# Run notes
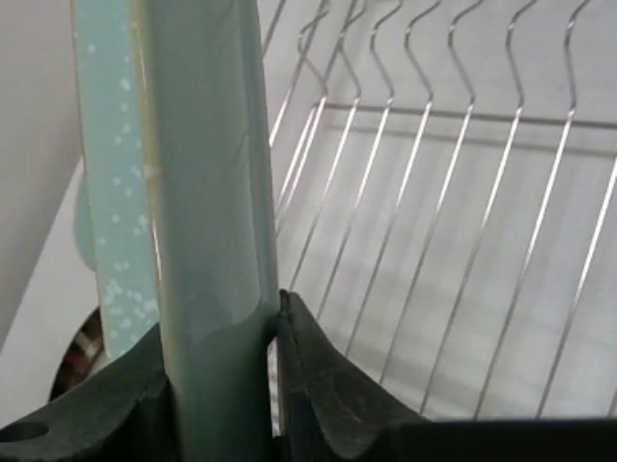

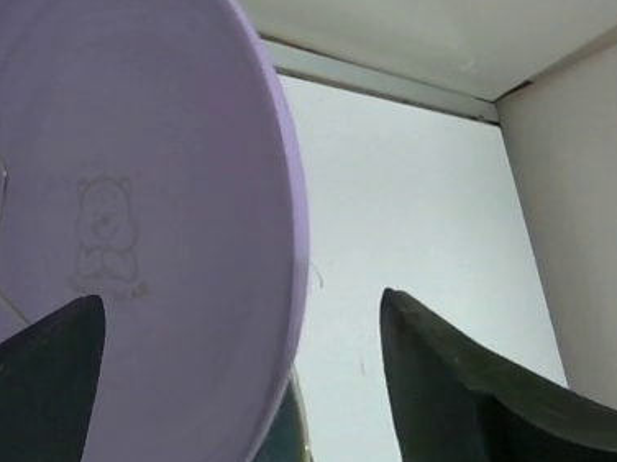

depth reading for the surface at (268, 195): 16.0 cm
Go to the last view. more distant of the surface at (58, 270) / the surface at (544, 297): the surface at (544, 297)
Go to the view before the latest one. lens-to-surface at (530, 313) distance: 36.3 cm
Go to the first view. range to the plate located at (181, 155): 9.7 cm
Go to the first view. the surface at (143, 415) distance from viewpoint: 8.1 cm
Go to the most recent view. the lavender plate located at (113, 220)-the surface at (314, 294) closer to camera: the lavender plate located at (113, 220)
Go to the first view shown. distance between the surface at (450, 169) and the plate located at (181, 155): 34.2 cm
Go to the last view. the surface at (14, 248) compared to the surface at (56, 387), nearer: the surface at (56, 387)
